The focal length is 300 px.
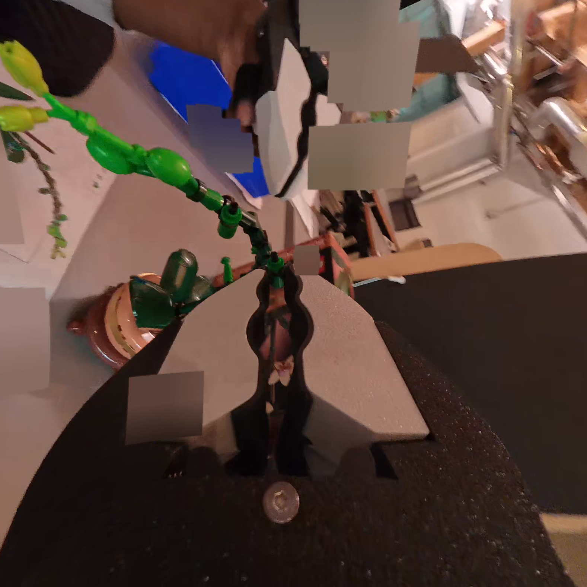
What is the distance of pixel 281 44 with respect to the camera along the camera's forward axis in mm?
176

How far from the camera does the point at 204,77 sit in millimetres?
416

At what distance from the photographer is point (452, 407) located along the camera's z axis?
7.0 centimetres

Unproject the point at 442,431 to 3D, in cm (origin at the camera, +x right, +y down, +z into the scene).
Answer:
(3.2, 3.0, 6.5)

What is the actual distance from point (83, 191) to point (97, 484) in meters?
0.334

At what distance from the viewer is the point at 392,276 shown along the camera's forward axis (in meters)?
0.459

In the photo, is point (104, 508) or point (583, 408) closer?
point (104, 508)

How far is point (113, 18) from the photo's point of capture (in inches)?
9.82

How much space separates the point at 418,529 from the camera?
0.154 feet

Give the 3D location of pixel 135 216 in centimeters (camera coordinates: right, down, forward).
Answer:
(-18.8, -9.1, 34.9)

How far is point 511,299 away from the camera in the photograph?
39.4cm

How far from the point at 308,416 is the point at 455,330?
14.83 inches

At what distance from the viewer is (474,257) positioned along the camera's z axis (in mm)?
443

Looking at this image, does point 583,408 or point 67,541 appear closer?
point 67,541

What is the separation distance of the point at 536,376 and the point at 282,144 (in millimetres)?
363

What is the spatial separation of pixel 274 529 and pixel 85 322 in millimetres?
275

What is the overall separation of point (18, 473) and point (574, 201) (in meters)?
6.103

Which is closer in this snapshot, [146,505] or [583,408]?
[146,505]

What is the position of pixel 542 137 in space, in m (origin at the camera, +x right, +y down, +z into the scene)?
(3.554, -2.227, 4.435)

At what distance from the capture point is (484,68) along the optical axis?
4538mm

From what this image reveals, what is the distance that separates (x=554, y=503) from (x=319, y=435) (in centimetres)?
34.5
